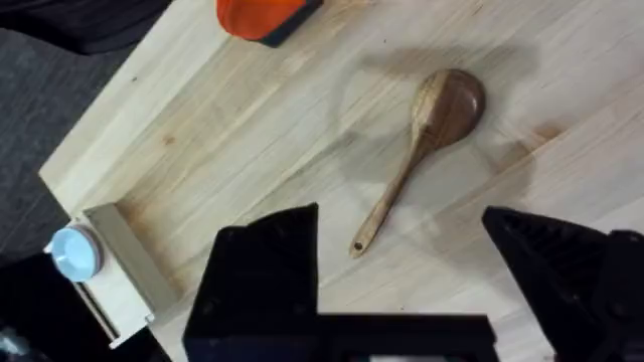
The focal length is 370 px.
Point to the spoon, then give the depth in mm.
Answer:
(423, 141), 389 mm

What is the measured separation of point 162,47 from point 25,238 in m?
2.022

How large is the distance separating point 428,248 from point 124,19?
40.60 inches

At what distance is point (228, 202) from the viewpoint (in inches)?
19.65

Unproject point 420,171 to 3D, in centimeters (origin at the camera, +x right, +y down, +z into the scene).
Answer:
(11.3, -1.5, 40.9)

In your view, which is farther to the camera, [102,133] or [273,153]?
[102,133]

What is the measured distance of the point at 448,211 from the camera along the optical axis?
40.8cm

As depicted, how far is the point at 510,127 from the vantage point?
0.373 m

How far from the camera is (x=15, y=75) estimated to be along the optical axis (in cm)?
172.4

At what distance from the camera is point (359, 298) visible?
18.20 inches

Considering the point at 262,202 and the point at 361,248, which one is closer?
the point at 361,248

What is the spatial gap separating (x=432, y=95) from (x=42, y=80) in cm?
194.3

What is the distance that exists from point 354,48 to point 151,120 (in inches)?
11.88

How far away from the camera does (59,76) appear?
1648mm

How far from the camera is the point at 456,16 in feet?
1.216

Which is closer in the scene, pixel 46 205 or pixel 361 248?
pixel 361 248

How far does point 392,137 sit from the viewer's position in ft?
1.354

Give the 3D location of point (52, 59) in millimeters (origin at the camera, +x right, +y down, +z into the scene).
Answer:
(-1194, -560, 1642)
